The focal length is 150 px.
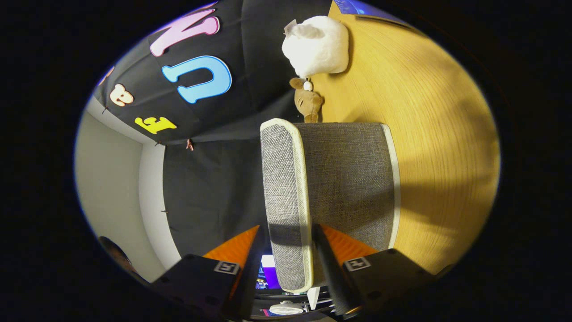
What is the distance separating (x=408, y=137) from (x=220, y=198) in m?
1.172

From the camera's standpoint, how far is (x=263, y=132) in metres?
0.150

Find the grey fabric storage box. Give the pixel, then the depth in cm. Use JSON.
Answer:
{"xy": [351, 179], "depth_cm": 14.8}

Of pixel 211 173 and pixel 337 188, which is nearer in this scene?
pixel 337 188

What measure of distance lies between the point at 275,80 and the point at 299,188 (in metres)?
0.631

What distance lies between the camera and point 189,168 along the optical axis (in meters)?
1.085

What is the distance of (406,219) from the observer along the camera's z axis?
134mm

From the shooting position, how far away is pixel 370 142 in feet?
0.513

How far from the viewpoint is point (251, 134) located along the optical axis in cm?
103.0

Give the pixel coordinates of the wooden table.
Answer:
(446, 133)

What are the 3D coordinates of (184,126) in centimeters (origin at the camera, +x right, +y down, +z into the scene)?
(-77.1, -34.2, 84.0)

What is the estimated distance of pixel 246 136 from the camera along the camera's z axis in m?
1.047

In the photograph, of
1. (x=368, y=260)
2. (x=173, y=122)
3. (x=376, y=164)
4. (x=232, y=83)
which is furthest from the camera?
(x=173, y=122)

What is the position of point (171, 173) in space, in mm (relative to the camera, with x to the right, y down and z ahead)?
(-1145, 77, 1083)

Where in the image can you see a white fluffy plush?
(317, 44)

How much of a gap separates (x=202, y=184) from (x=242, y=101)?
0.829 metres

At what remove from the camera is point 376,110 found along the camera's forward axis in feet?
0.604

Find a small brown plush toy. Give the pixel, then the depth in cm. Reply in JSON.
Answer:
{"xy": [309, 103], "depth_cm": 39.9}

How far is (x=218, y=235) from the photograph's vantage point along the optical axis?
97.6 centimetres

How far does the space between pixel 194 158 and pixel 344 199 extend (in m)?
1.314

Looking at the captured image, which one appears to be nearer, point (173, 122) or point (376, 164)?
point (376, 164)
